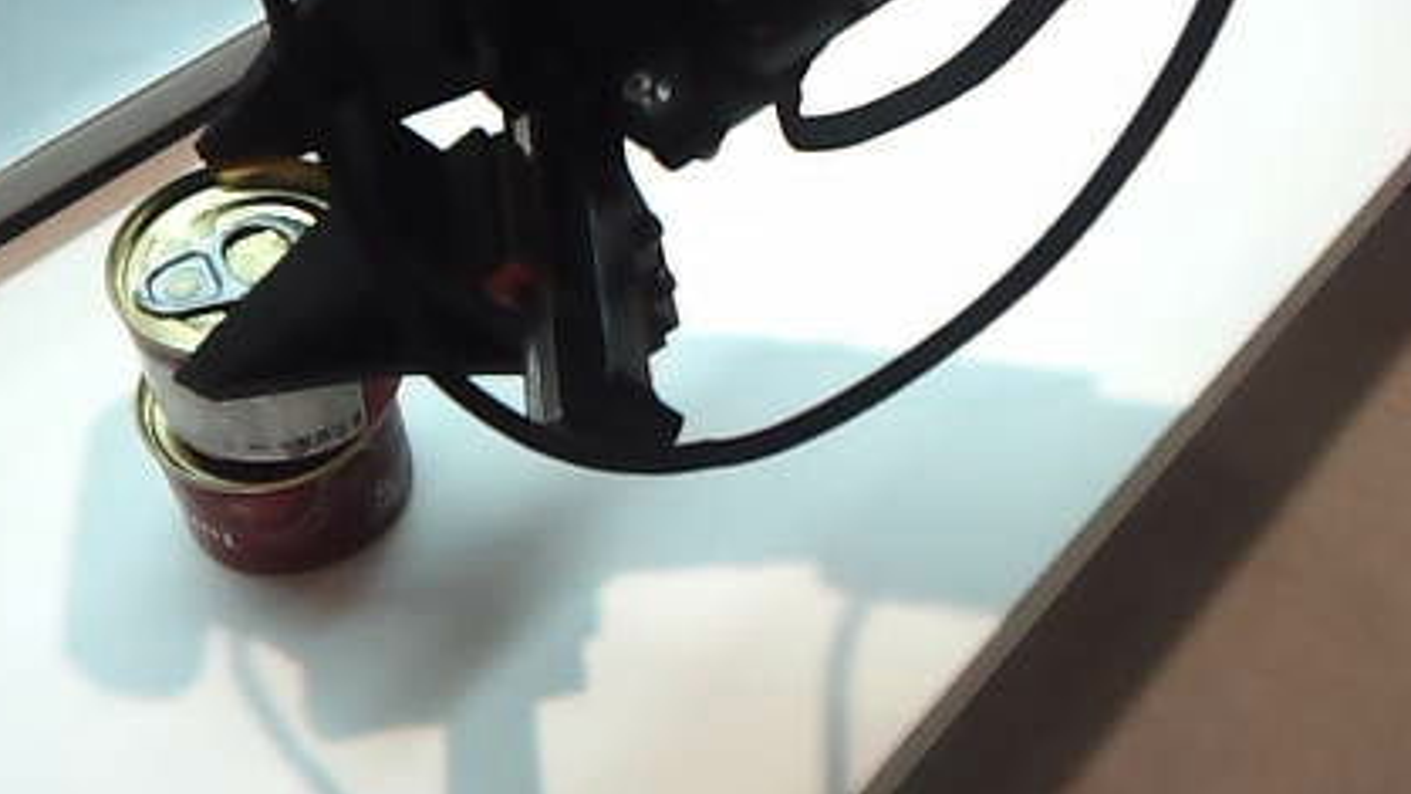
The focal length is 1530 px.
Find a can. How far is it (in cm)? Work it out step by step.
Position in the image: (298, 518)
Edges: (164, 475), (410, 492)
Size in the image = sqrt((410 - 164)**2 + (492 - 475)**2) = 247 px
True size ~ 5.6 cm
Depth = focal length * true size / size in the image = 1530 * 5.6 / 247 = 34.7 cm
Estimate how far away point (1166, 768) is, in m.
1.121
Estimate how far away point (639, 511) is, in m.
0.352
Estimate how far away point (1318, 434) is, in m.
1.314
